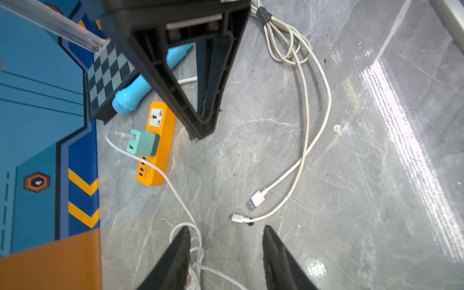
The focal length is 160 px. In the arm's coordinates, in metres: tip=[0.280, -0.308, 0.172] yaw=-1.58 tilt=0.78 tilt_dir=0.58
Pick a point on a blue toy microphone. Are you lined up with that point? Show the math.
Blue toy microphone: pixel (128, 98)
Spot straight below the gripper: (280, 195)
Error right in the image ≈ -0.319 m
Error up in the image ≈ 0.186 m
Image right, in the arm's axes = (cos(yaw), sin(yaw)) = (cos(-1.58), sin(-1.58)) = (-0.009, -1.000)
Image up, in the arm's axes = (-sin(yaw), cos(yaw)) = (1.000, -0.009)
Move = error right × image right + error up × image up = -0.319 × (-0.009, -1.000) + 0.186 × (1.000, -0.009) = (0.189, 0.317) m
New position = tip + move = (0.280, -0.308) + (0.189, 0.317) = (0.469, 0.009) m
Length of the move = √(0.189² + 0.317²) = 0.369 m
Lined up (within 0.02 m)? 0.369 ≥ 0.02, so no
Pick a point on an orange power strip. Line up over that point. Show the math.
Orange power strip: pixel (162, 119)
Spot straight below the gripper: (280, 195)
Error right in the image ≈ -0.211 m
Error up in the image ≈ 0.126 m
Image right, in the arm's axes = (cos(yaw), sin(yaw)) = (cos(-1.58), sin(-1.58)) = (-0.009, -1.000)
Image up, in the arm's axes = (-sin(yaw), cos(yaw)) = (1.000, -0.009)
Move = error right × image right + error up × image up = -0.211 × (-0.009, -1.000) + 0.126 × (1.000, -0.009) = (0.128, 0.210) m
New position = tip + move = (0.280, -0.308) + (0.128, 0.210) = (0.408, -0.098) m
Length of the move = √(0.128² + 0.210²) = 0.246 m
Already lined up (within 0.02 m)? 0.246 ≥ 0.02, so no
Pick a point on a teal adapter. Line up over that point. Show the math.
Teal adapter: pixel (142, 146)
Spot straight below the gripper: (280, 195)
Error right in the image ≈ -0.220 m
Error up in the image ≈ 0.073 m
Image right, in the arm's axes = (cos(yaw), sin(yaw)) = (cos(-1.58), sin(-1.58)) = (-0.009, -1.000)
Image up, in the arm's axes = (-sin(yaw), cos(yaw)) = (1.000, -0.009)
Move = error right × image right + error up × image up = -0.220 × (-0.009, -1.000) + 0.073 × (1.000, -0.009) = (0.075, 0.219) m
New position = tip + move = (0.280, -0.308) + (0.075, 0.219) = (0.355, -0.089) m
Length of the move = √(0.075² + 0.219²) = 0.231 m
Already lined up (within 0.02 m)? 0.231 ≥ 0.02, so no
